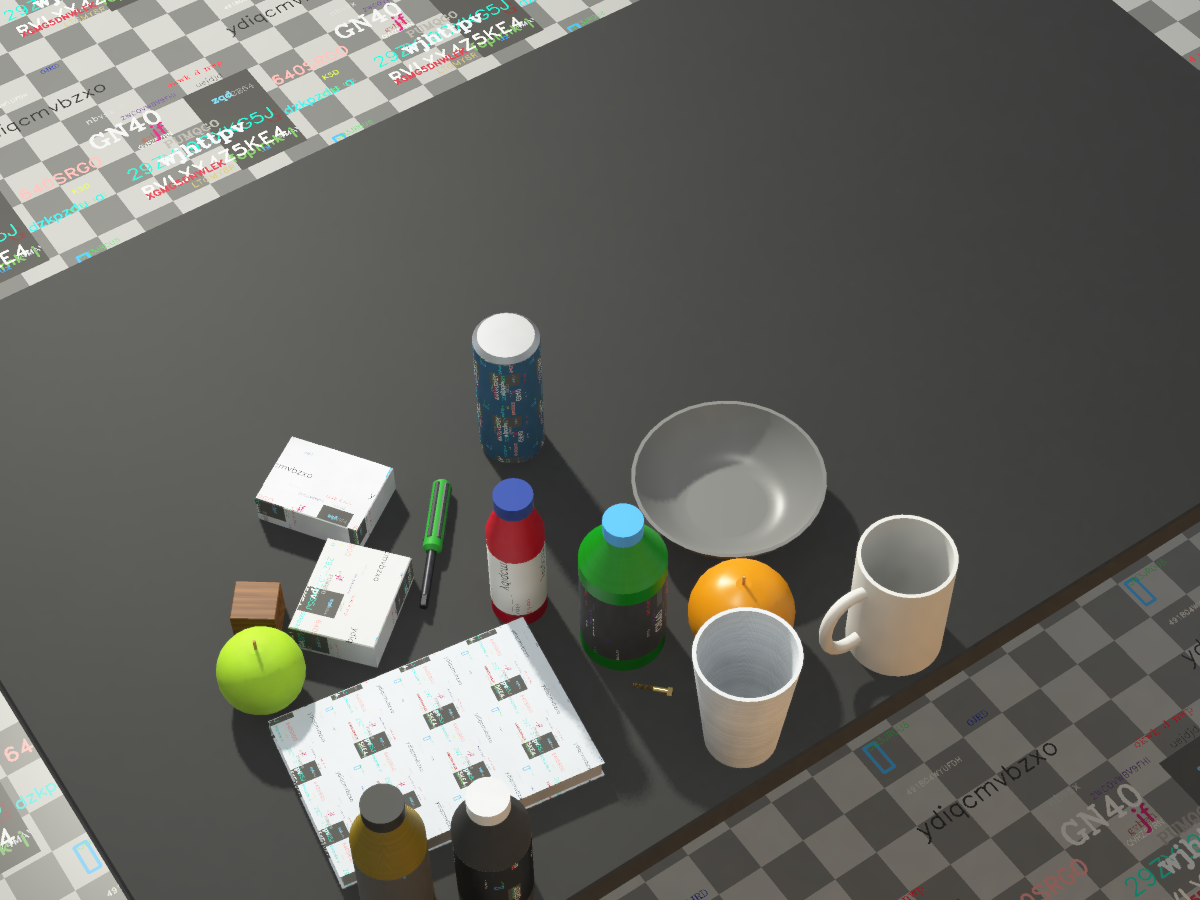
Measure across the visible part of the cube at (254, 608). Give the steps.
True size ≈ 4.0 cm
Endpoints: (231, 608), (284, 608)
Size in pixels = 284 - 231 = 53 px
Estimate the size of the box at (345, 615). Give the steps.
True size ≈ 9.1 cm
Endpoints: (329, 655), (372, 549)
Size in pixels = sqrt((372 - 329)^2 + (655 - 549)^2) = 114 px
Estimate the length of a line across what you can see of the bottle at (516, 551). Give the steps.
True size ≈ 4.4 cm
Endpoints: (487, 553), (545, 550)
Size in pixels = sqrt((545 - 487)^2 + (553 - 550)^2) = 58 px
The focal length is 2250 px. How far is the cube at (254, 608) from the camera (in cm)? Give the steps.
Distance = focal length * true size / size in pixels = 2250 * 4.0 / 53 = 169.8 cm
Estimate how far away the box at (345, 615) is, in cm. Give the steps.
Distance = focal length * true size / size in pixels = 2250 * 9.1 / 114 = 179.6 cm
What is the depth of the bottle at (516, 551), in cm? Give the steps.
Distance = focal length * true size / size in pixels = 2250 * 4.4 / 58 = 170.7 cm
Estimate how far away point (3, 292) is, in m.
2.798
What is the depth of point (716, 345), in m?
1.913
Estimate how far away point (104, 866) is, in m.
2.316
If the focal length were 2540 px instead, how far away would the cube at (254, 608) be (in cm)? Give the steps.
Distance = focal length * true size / size in pixels = 2540 * 4.0 / 53 = 191.7 cm
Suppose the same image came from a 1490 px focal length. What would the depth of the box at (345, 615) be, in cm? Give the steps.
Distance = focal length * true size / size in pixels = 1490 * 9.1 / 114 = 118.9 cm
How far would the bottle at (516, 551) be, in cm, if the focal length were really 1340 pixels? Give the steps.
Distance = focal length * true size / size in pixels = 1340 * 4.4 / 58 = 101.7 cm
